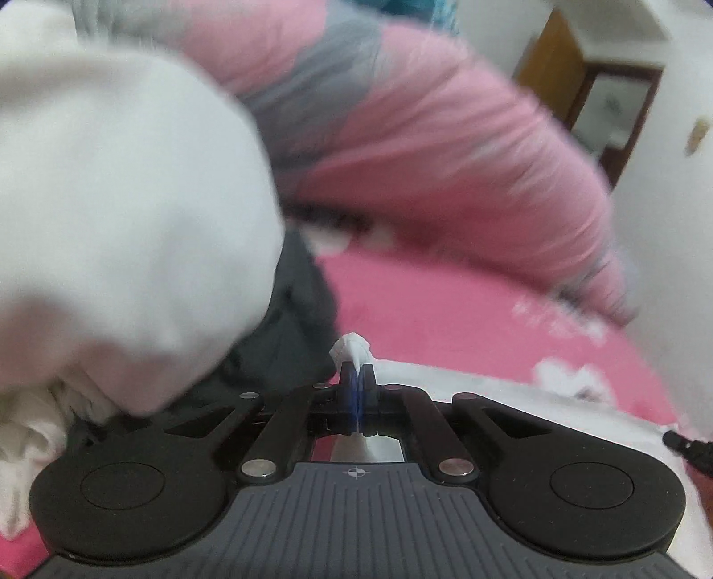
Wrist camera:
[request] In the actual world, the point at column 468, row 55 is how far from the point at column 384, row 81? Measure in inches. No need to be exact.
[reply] about 6 in
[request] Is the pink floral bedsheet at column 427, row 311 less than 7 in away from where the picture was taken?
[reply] no
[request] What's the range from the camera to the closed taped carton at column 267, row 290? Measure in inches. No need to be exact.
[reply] can't see any closed taped carton
